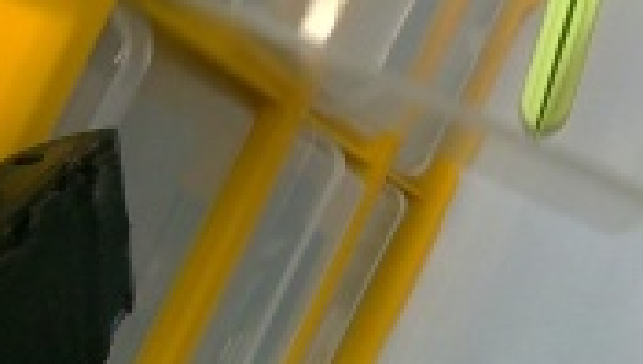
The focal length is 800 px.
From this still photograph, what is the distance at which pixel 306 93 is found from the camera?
7.70 inches

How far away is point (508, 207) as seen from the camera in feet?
1.255

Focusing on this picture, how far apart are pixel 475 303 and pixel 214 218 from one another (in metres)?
0.219

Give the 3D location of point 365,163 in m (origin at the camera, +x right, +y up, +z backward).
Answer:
(0.016, 0.006, -0.268)

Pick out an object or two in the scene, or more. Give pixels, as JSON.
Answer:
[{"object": "lime-green clip", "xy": [571, 16]}]

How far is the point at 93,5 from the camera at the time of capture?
105 mm

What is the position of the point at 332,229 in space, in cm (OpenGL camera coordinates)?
(0.5, -1.6, -27.0)

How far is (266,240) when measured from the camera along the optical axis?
204 millimetres

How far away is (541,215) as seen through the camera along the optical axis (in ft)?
1.238

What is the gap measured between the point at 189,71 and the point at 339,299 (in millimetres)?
152

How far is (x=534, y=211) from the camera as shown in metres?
0.378

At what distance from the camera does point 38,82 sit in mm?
104

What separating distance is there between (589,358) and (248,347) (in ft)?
0.702

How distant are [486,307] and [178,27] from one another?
0.906 ft

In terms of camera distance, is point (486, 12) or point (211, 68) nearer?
point (211, 68)

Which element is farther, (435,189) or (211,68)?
(435,189)

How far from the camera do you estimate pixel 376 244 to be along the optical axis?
297mm
